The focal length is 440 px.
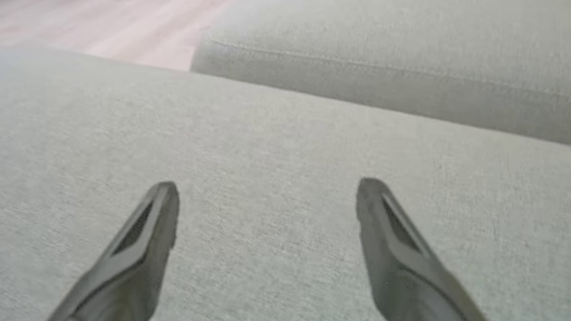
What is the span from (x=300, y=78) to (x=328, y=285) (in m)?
0.366

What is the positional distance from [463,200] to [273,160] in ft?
0.389

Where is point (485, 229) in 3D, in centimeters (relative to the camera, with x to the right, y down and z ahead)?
(10.7, 3.7, 24.2)

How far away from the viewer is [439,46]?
511 millimetres

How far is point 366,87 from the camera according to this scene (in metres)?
0.518

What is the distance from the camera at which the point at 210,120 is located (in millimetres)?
342

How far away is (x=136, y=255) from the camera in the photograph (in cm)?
8.2

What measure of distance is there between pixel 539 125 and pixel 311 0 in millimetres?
325

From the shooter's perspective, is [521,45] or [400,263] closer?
[400,263]

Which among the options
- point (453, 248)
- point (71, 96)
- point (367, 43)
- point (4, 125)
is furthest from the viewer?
point (367, 43)

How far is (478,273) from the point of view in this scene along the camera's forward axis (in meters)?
0.218

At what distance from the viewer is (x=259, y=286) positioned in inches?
8.34

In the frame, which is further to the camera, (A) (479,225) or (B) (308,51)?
(B) (308,51)

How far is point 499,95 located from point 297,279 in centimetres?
36.6

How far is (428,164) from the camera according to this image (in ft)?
0.964

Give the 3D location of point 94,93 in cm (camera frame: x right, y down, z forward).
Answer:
(-17.3, -6.1, 38.9)

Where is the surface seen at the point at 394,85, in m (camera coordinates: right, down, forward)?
(0.123, -0.085, 0.508)

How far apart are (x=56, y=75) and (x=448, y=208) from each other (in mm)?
382

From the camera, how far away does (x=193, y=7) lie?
1.676 m

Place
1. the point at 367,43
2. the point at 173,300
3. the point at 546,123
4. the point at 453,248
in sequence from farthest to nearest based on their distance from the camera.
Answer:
the point at 367,43 → the point at 546,123 → the point at 453,248 → the point at 173,300

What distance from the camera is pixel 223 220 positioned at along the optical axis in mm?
247

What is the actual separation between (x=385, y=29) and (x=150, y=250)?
511mm

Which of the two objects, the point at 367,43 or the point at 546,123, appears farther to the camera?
the point at 367,43
